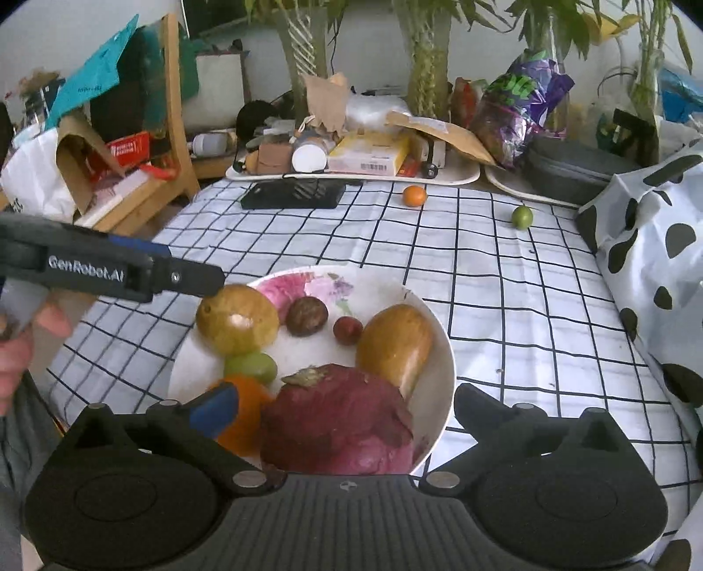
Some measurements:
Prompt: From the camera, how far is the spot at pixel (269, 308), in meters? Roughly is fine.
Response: 0.24 meters

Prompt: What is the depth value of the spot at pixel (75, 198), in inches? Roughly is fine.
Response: 21 inches

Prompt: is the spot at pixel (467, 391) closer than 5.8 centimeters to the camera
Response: no

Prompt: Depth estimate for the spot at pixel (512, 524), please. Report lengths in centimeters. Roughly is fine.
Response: 4 centimeters

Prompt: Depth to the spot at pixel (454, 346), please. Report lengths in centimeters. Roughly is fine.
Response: 25 centimeters

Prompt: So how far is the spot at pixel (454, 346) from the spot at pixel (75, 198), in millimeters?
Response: 827 millimeters

